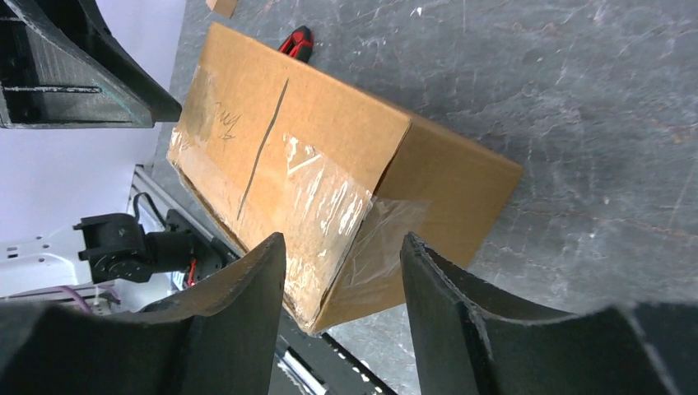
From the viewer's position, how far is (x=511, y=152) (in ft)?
0.87

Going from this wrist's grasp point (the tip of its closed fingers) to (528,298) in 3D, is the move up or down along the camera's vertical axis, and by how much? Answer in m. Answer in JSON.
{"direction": "down", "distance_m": 0.055}

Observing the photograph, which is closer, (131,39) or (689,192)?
(689,192)

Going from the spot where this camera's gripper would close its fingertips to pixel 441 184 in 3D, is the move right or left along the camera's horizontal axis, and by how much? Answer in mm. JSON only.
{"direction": "right", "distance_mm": 50}

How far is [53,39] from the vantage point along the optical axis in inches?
8.21

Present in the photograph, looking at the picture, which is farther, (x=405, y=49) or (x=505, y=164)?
(x=405, y=49)

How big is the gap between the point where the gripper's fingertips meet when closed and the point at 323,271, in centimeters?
2.4

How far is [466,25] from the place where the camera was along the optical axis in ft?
0.96

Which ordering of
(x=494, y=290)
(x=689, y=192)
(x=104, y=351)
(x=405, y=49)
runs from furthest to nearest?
1. (x=405, y=49)
2. (x=689, y=192)
3. (x=494, y=290)
4. (x=104, y=351)

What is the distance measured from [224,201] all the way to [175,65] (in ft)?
1.81

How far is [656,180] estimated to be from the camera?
21.1 centimetres

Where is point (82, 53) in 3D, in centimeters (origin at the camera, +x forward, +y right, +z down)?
(22.0, -16.5, -9.1)

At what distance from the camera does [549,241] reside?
0.25 meters

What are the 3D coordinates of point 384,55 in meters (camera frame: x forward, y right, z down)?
(0.347, 0.037, -0.140)

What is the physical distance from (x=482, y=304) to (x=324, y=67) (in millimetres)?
370

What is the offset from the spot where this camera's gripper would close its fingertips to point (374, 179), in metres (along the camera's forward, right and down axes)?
(0.000, 0.013, -0.025)

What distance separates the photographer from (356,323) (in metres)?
0.35

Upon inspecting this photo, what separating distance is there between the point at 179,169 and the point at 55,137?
563 mm

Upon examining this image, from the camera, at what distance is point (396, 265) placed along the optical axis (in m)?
0.19

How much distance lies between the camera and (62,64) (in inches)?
8.63

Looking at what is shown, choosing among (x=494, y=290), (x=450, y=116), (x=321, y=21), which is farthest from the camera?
(x=321, y=21)

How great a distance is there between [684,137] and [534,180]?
8.2 centimetres

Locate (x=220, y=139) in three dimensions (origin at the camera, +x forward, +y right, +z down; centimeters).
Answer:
(23.3, -8.3, -3.9)

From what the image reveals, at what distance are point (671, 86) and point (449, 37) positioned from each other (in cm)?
15.7

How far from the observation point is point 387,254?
179mm

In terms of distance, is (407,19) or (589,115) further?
(407,19)

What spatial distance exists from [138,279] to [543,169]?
1.659 ft
